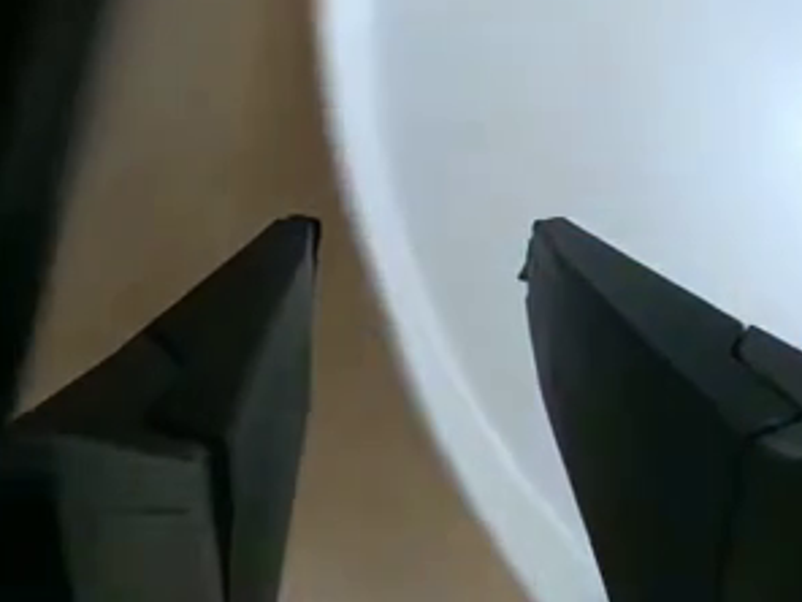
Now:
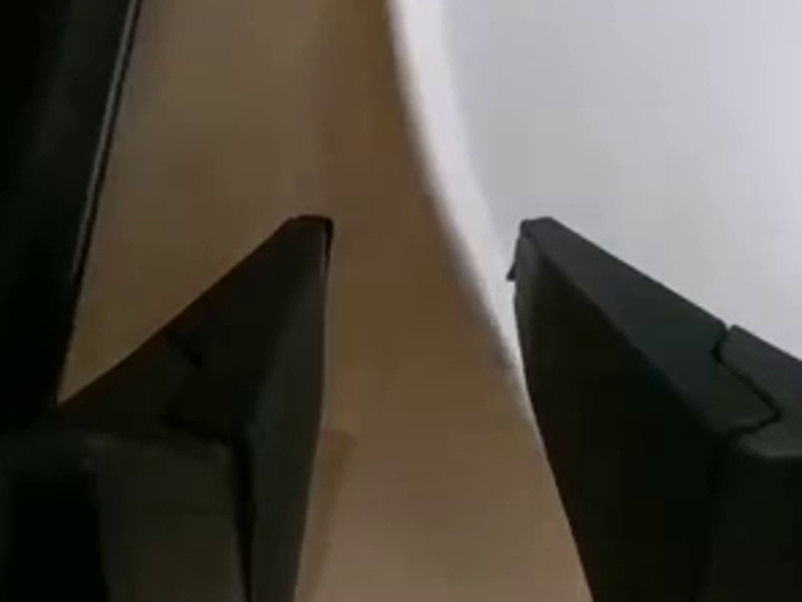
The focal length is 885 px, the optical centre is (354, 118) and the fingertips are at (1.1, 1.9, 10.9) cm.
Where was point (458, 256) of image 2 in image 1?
[371, 277]
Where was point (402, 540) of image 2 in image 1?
[334, 553]
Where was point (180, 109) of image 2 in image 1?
[128, 131]
